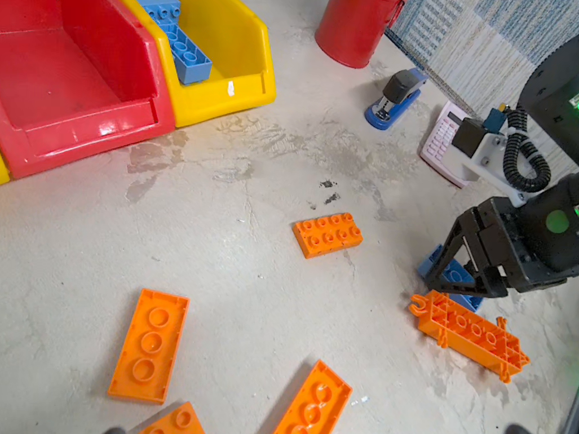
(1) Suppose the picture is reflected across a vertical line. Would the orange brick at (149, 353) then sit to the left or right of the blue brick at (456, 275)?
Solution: right
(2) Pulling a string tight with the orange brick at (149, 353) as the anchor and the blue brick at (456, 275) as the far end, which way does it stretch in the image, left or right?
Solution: right
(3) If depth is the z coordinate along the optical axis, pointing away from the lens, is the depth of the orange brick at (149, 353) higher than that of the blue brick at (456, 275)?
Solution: no
